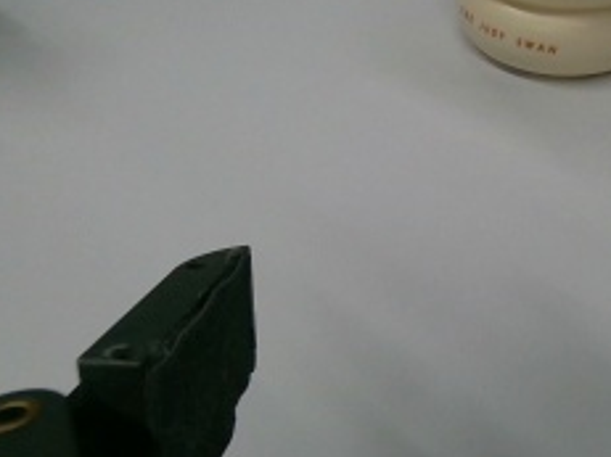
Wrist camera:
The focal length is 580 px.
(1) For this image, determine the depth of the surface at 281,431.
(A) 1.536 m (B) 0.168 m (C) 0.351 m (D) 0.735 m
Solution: (B)
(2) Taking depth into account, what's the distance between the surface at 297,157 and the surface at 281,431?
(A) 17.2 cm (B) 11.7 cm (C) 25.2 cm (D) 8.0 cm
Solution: (B)
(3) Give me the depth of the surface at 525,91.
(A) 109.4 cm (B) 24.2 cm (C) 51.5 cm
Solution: (B)
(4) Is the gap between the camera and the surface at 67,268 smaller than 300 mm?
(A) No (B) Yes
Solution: (B)
